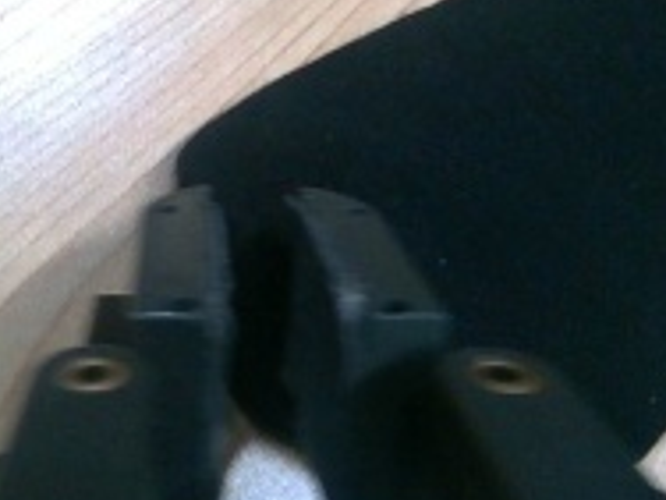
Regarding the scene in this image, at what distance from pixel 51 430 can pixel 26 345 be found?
0.137 ft

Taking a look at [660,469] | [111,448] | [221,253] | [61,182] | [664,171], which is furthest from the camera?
[664,171]

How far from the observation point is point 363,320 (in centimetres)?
7.6

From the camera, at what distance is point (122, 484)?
55 mm

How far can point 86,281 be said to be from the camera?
10.4cm

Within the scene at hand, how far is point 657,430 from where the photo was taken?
5.36 inches

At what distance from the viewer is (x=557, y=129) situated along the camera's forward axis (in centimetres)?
15.2

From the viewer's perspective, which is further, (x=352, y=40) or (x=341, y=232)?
(x=352, y=40)

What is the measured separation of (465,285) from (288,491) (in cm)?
3.9

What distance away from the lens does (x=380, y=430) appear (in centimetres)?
7.9

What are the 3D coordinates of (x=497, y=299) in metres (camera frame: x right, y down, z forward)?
(0.025, 0.008, 0.126)

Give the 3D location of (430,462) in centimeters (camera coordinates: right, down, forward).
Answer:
(0.9, 2.0, 7.6)

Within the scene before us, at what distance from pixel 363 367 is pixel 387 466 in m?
0.011

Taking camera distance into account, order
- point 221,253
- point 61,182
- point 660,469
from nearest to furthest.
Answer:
point 221,253, point 61,182, point 660,469

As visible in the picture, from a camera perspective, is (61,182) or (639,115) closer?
(61,182)

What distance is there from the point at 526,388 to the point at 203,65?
0.258ft

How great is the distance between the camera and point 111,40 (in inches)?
4.74

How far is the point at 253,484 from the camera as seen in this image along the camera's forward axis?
0.340ft

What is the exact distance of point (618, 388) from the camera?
13.6 centimetres

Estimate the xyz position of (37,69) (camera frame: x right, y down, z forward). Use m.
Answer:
(-0.046, -0.028, 0.113)

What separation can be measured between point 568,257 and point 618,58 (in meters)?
0.049

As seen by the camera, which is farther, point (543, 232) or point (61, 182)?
point (543, 232)

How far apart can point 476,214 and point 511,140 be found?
19 millimetres
